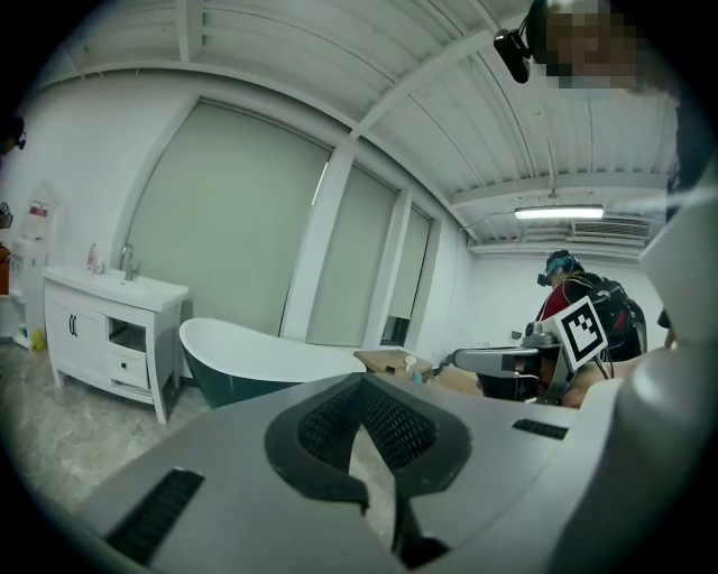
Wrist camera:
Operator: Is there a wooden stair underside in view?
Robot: no
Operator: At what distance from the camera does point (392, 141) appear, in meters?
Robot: roughly 1.51 m
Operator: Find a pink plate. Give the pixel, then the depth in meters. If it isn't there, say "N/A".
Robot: N/A
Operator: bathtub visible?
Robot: yes
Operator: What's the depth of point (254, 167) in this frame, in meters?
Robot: roughly 1.19 m
